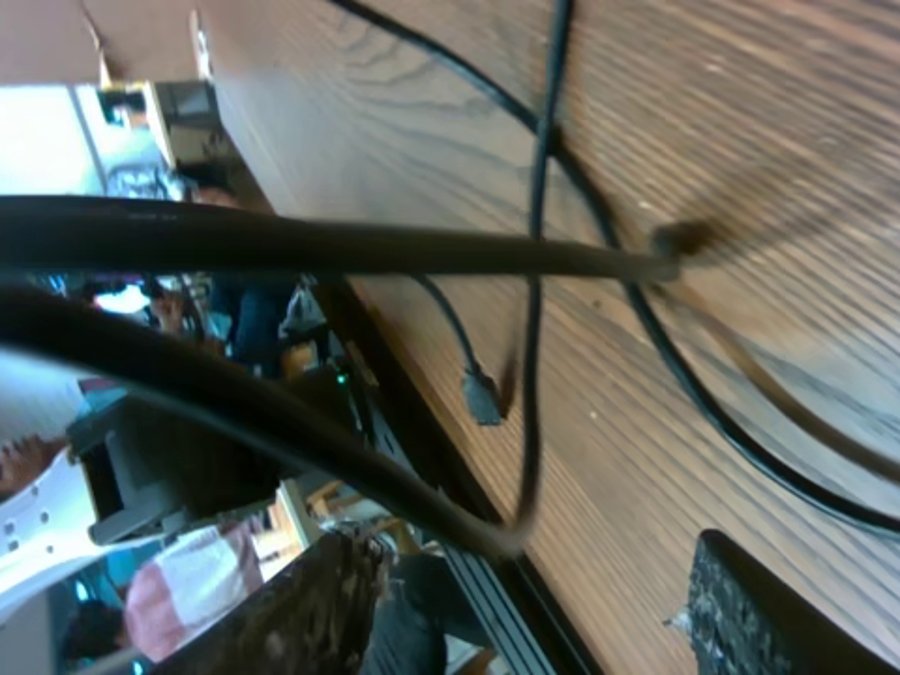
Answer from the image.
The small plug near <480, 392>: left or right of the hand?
left

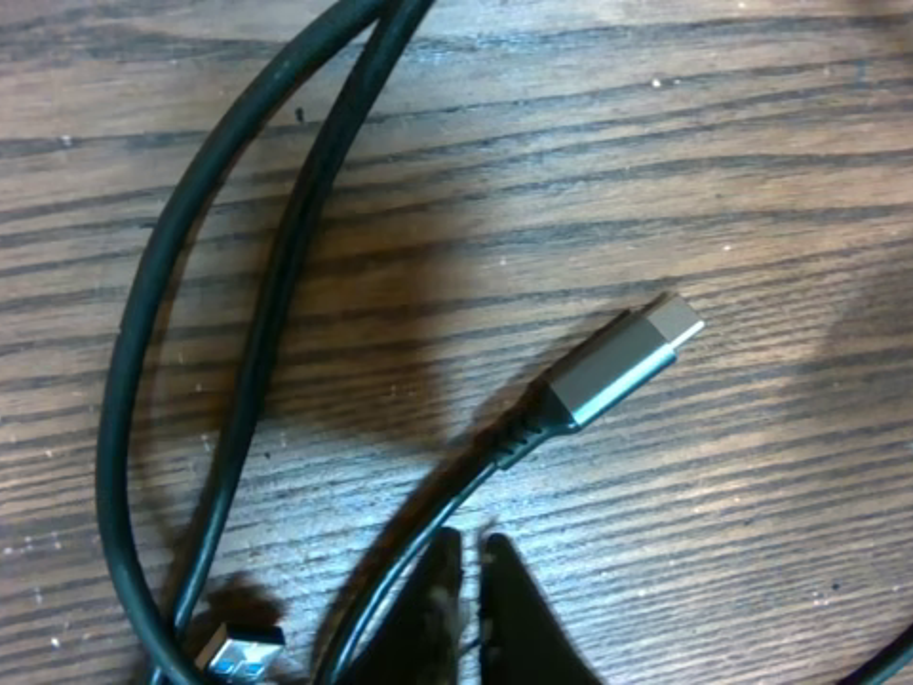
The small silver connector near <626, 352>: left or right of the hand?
right

